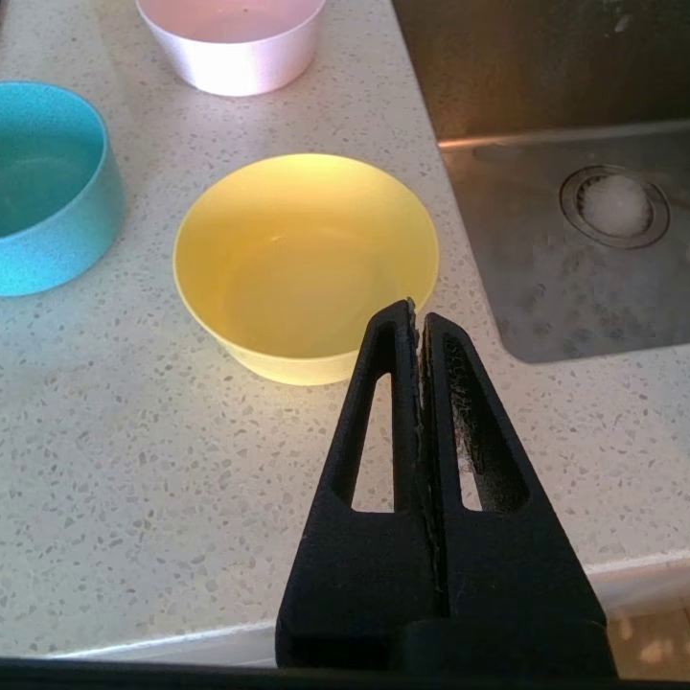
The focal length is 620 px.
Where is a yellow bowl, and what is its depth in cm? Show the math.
Location: (307, 264)
Edge pixels: (217, 340), (391, 175)
Apparent span = sqrt((391 - 217)^2 + (340 - 175)^2) = 240 px
Physical span ≈ 11.9 cm
Distance = focal length * physical span / apparent span = 620 * 11.9 / 240 = 30.7 cm
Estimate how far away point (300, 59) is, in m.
0.399
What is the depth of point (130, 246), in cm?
34.1
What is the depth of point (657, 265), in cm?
59.1
